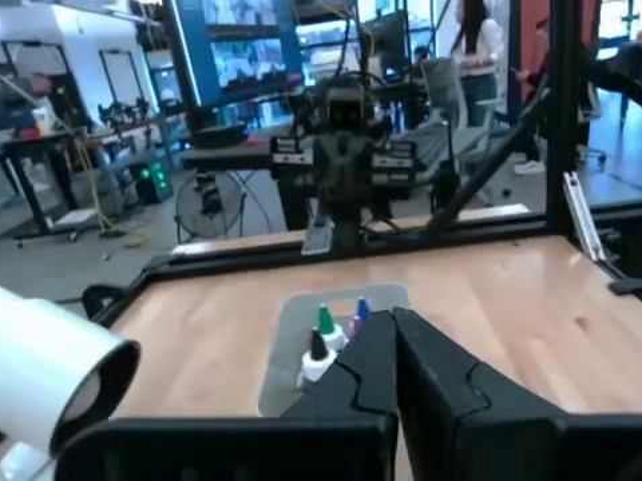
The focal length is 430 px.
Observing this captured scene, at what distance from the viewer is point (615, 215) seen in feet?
2.38

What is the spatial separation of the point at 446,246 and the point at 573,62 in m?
0.35

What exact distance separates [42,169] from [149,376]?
473.1 cm

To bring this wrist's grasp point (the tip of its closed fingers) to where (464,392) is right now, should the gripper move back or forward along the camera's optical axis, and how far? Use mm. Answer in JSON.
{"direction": "back", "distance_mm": 45}

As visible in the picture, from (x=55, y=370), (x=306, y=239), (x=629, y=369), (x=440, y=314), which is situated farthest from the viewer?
(x=306, y=239)

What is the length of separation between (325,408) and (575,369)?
46.2cm

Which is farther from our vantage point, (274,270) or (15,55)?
(15,55)

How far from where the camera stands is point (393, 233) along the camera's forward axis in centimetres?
79.7

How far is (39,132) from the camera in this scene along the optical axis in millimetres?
3836

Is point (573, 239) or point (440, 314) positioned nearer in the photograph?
point (440, 314)

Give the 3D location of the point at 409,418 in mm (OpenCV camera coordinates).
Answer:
(18, 35, 85)

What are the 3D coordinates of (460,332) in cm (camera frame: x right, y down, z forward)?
(17.1, 11.2, 51.9)

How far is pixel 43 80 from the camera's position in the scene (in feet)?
13.39

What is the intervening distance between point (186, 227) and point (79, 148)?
1459mm

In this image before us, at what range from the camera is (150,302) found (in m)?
0.74

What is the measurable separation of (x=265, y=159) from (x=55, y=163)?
3823 millimetres

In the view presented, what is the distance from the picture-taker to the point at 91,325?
0.41 meters

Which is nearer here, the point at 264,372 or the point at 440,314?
the point at 264,372

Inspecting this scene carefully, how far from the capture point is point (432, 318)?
554 mm

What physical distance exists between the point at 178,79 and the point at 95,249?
2.82 metres

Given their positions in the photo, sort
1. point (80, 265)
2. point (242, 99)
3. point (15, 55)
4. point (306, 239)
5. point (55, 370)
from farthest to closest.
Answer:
point (15, 55) > point (80, 265) > point (242, 99) > point (306, 239) > point (55, 370)

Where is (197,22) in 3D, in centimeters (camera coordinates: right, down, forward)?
(-34.3, -61.1, 123.4)

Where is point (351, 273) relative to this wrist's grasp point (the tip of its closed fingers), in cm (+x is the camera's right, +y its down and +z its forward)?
(3.4, 3.4, 61.3)

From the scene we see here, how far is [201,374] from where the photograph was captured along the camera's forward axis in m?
0.53

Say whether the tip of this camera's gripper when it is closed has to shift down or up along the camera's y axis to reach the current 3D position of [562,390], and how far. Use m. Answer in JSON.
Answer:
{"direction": "down", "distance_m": 0.126}

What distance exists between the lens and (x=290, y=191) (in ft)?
3.94

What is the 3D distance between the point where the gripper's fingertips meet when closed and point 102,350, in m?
0.34
